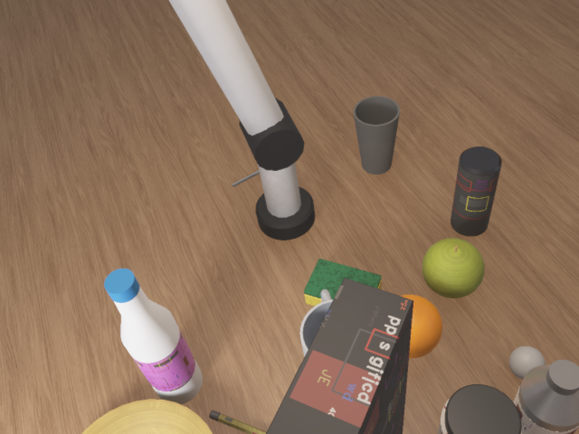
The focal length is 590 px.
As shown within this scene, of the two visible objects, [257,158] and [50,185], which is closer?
[257,158]

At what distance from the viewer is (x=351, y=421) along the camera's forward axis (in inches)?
15.38

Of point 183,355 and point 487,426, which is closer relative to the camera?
point 487,426

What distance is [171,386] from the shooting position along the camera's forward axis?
693 millimetres

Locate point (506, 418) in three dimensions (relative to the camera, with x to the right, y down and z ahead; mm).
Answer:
(211, 196, 574)

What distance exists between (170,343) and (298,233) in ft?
0.96

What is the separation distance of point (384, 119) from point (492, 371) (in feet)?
1.35

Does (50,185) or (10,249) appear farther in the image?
(50,185)

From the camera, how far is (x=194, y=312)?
0.82 meters

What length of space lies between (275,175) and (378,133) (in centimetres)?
17.9

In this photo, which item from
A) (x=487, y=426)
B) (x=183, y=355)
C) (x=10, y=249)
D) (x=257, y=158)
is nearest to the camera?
(x=487, y=426)

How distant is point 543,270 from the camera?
79.6cm

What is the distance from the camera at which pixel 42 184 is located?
3.356ft

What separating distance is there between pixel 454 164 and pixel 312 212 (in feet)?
0.83

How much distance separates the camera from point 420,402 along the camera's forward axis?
0.70 m

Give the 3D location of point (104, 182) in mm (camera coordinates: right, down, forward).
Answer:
(-317, -60, 1009)

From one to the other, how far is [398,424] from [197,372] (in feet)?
0.86

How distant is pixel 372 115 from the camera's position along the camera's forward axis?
92.1 cm

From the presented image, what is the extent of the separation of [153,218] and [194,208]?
0.223ft

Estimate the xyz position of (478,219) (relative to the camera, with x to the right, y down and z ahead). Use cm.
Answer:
(26.0, 0.3, 81.2)

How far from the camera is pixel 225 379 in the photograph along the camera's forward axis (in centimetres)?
74.7

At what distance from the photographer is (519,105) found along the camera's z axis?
3.327 ft

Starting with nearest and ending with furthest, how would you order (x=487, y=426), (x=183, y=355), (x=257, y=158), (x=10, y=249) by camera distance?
(x=487, y=426) < (x=183, y=355) < (x=257, y=158) < (x=10, y=249)
